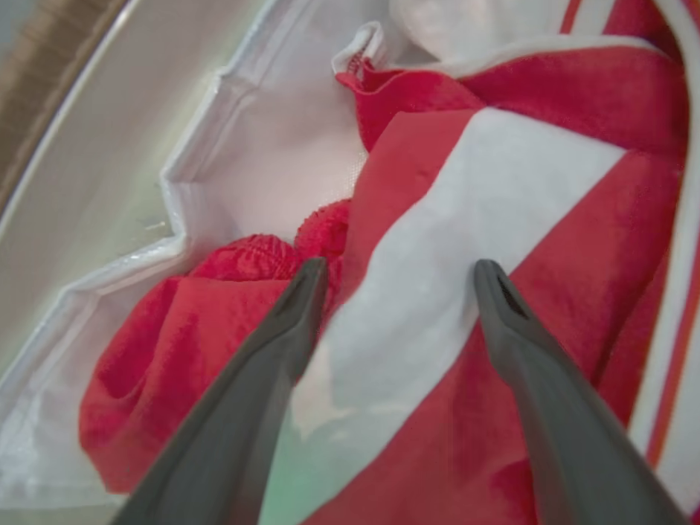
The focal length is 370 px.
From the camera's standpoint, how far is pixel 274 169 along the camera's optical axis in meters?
0.15

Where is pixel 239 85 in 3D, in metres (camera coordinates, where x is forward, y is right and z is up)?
(0.125, -0.037, 0.061)

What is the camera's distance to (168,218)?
4.97 inches

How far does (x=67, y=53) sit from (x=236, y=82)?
0.05 metres

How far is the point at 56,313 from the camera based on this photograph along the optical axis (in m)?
0.11

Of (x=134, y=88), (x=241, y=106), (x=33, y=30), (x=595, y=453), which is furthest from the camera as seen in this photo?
(x=241, y=106)

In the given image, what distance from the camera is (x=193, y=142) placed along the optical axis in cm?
12.4

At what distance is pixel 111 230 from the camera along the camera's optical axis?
117 mm

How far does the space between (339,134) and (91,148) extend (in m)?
0.09

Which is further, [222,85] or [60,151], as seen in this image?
[222,85]

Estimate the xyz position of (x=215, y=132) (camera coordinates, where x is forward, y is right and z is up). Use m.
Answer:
(0.128, -0.046, 0.045)

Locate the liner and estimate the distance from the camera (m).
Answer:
[265,166], 0.149 m

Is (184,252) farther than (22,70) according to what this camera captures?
Yes

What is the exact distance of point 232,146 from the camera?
13.5 centimetres

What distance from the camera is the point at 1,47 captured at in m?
0.08

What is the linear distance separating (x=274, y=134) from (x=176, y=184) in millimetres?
42

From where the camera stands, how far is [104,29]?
91 mm

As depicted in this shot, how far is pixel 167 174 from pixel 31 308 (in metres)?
0.05
